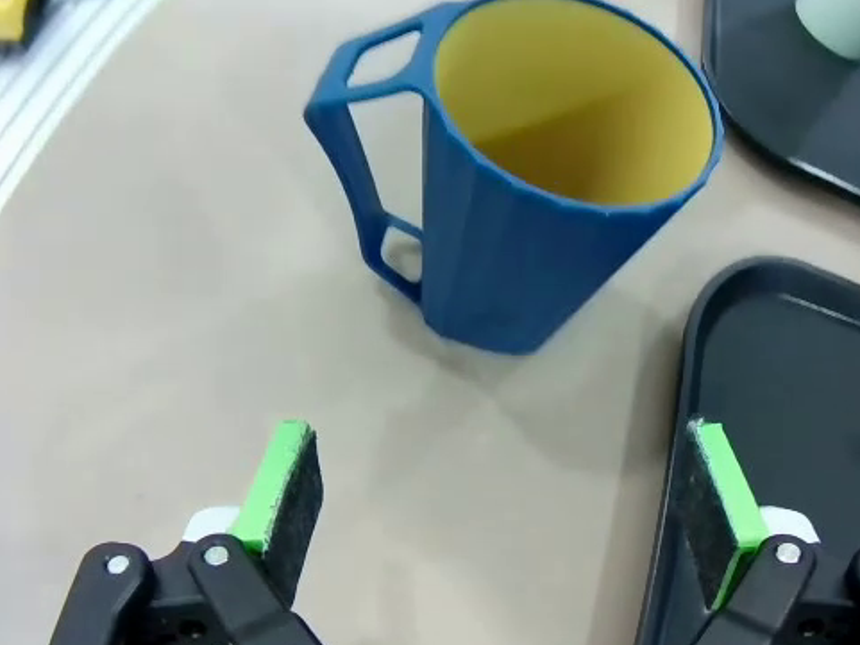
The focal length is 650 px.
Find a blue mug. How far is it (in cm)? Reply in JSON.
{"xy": [574, 129], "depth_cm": 21.4}
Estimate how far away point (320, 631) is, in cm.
18.4
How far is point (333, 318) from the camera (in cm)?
23.9
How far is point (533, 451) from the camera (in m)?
0.23
